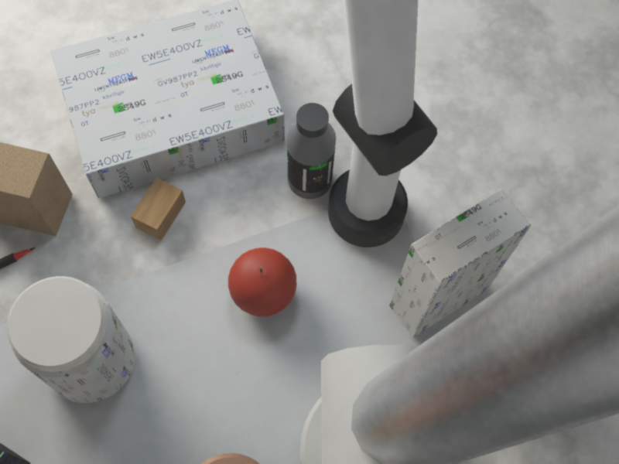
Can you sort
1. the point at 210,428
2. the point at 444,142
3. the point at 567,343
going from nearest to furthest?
the point at 567,343 < the point at 210,428 < the point at 444,142

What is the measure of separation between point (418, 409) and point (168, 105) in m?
0.475

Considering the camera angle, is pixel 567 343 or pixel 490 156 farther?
pixel 490 156

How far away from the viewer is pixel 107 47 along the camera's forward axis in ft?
2.845

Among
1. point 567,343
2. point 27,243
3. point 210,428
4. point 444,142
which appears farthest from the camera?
point 444,142

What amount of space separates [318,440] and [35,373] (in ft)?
0.821

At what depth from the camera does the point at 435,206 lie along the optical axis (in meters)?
0.867

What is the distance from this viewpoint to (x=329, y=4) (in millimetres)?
964

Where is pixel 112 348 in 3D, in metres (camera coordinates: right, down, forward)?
(-0.168, 0.099, 0.703)

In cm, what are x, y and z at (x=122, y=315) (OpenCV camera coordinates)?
(-18.4, 8.2, 81.3)

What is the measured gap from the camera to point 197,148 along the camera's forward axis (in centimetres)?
84.1

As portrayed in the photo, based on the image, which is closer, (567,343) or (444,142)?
(567,343)

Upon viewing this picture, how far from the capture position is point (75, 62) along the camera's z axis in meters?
0.859

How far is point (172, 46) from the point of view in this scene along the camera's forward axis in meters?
0.869

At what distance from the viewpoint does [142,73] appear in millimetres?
855

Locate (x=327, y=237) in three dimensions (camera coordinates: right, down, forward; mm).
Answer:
(19, 6, 849)

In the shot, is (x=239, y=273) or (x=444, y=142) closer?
(x=239, y=273)

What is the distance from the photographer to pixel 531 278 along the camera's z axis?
14.57 inches

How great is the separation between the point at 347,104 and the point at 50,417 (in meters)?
0.403

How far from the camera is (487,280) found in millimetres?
783

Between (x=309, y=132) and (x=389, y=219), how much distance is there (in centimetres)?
13.0

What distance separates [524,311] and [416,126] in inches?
12.31

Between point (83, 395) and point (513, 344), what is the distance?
0.484m
